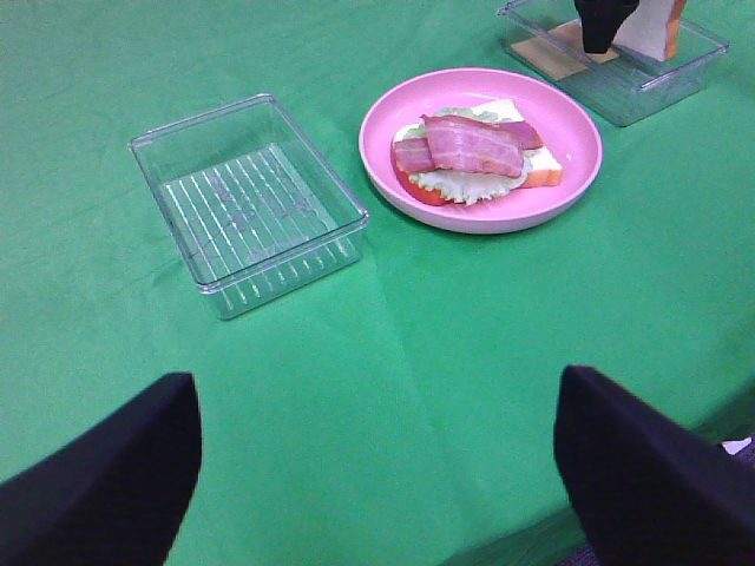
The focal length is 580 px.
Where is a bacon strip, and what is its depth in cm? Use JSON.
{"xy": [473, 146], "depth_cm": 47.1}
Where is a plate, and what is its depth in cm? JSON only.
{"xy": [564, 126], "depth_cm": 54.2}
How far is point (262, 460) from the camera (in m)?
0.363
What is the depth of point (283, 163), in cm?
54.4
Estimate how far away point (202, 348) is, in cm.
41.6
